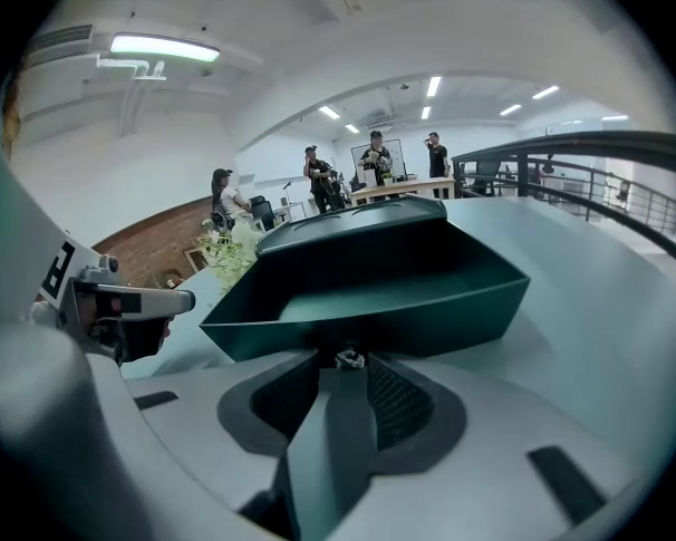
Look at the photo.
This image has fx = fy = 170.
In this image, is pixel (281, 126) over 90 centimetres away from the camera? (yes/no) Yes
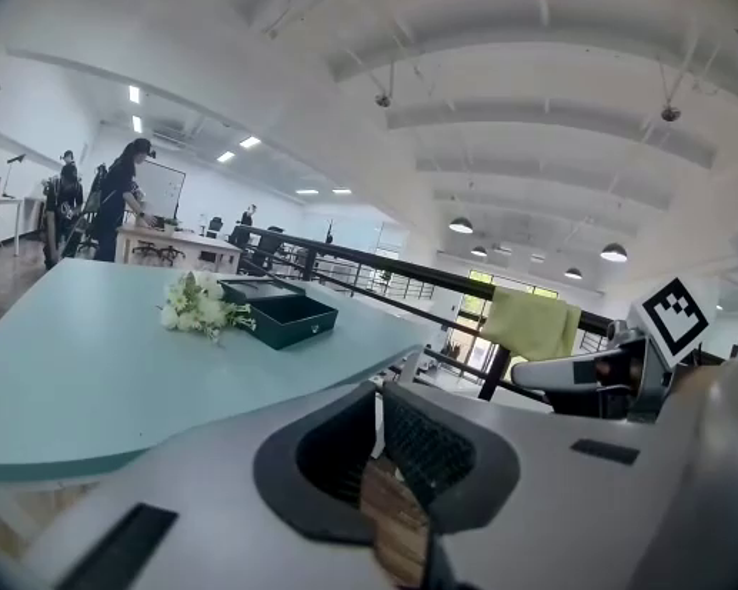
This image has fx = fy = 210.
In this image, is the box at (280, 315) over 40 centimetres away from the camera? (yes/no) Yes
